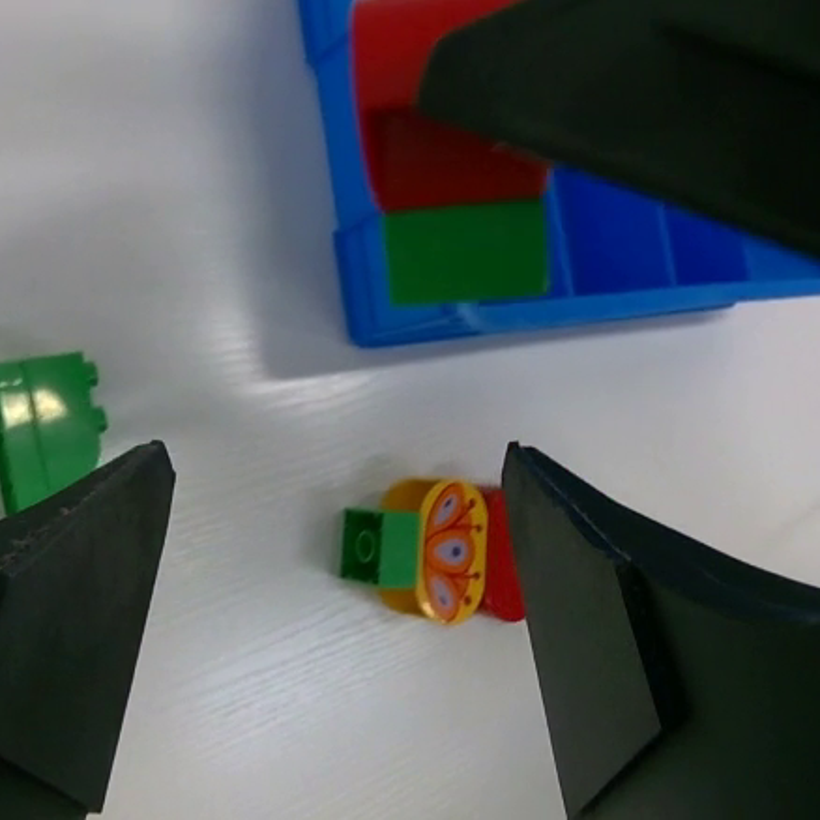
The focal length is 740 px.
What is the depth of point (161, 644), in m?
0.275
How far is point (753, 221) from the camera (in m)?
0.107
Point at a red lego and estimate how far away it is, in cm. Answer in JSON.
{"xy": [427, 163], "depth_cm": 13.1}
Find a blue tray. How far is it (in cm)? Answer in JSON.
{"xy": [631, 257], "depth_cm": 39.9}
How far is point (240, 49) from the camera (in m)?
0.324
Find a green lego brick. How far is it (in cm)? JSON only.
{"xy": [457, 253], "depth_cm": 14.1}
